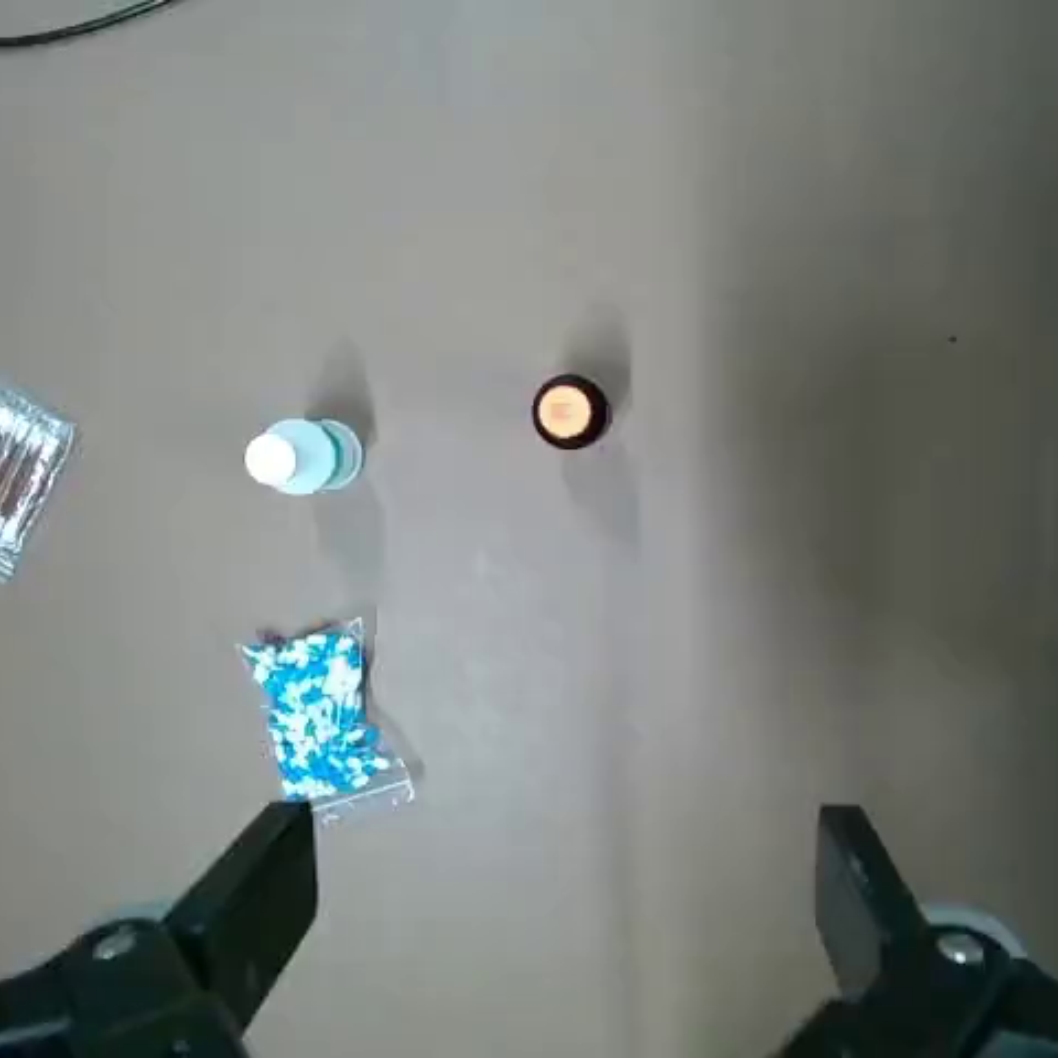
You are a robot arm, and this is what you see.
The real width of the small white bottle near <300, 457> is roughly 4cm.
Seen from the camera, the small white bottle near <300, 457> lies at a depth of 50cm.
